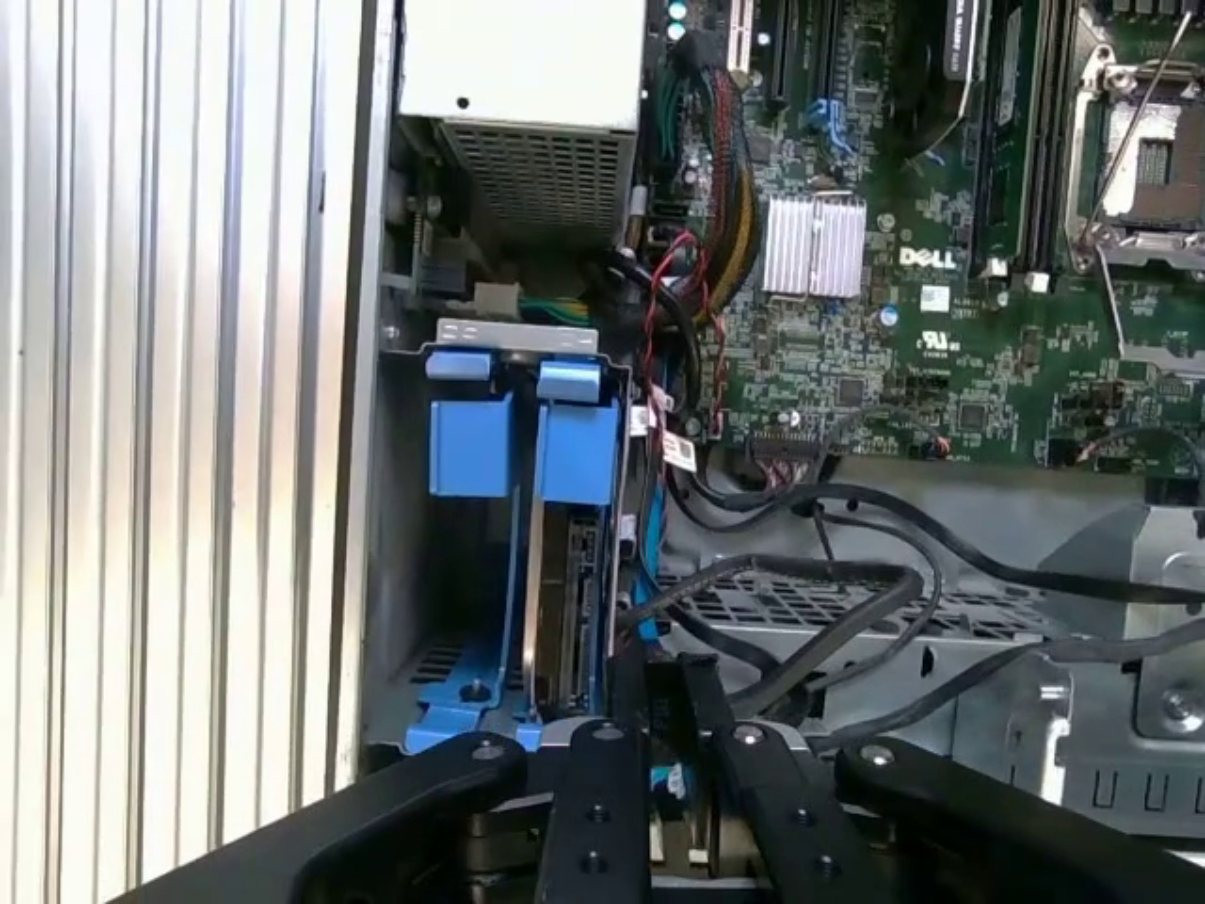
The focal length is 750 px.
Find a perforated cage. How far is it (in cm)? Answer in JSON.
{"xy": [554, 183], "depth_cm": 23.7}
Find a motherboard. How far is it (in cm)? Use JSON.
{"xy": [1023, 302], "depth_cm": 34.2}
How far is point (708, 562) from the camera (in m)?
0.36
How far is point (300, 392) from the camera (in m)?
0.35
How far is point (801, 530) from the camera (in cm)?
35.4
